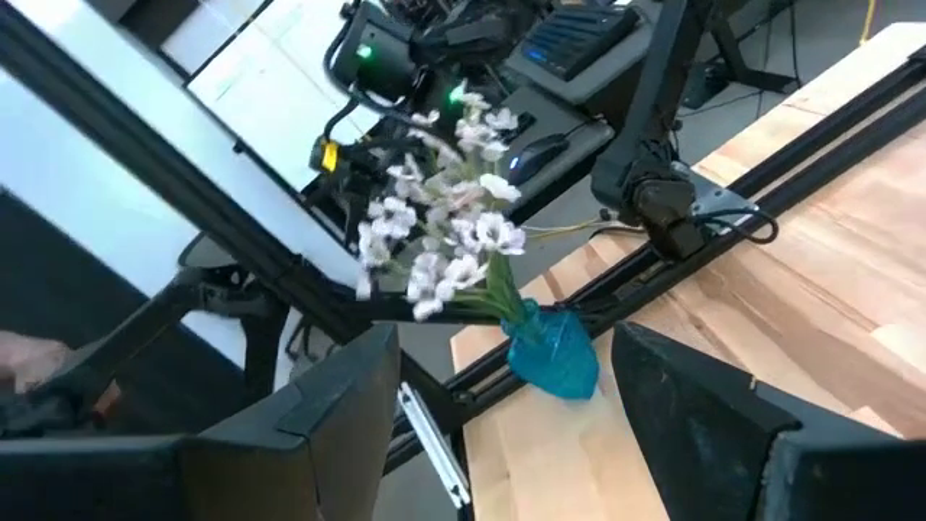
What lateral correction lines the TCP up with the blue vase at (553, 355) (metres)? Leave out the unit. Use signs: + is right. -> 0.072
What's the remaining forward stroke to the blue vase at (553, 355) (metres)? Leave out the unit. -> 0.323
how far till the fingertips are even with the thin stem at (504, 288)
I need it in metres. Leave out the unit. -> 0.277
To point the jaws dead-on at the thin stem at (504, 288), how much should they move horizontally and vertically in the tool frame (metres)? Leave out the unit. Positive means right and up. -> 0.017, -0.109
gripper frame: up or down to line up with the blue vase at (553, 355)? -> down
